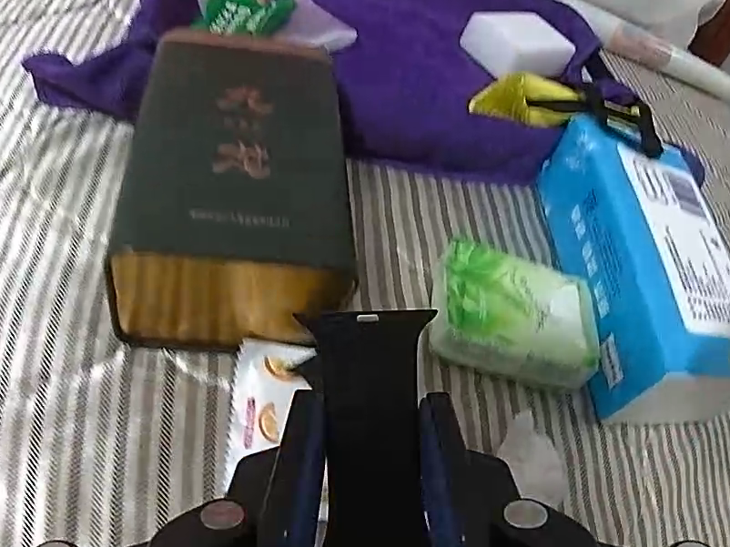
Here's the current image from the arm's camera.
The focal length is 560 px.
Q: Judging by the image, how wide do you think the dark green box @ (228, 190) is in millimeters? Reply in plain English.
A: The width of the dark green box @ (228, 190) is 76 mm.
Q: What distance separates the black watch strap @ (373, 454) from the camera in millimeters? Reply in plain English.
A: From where the picture was taken, the black watch strap @ (373, 454) is about 119 mm away.
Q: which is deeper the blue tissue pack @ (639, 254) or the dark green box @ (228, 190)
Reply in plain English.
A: Seen from the camera, of the blue tissue pack @ (639, 254) and the dark green box @ (228, 190) the further one is the blue tissue pack.
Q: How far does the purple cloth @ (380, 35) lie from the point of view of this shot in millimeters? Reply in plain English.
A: Seen from the camera, the purple cloth @ (380, 35) lies at a depth of 362 mm.
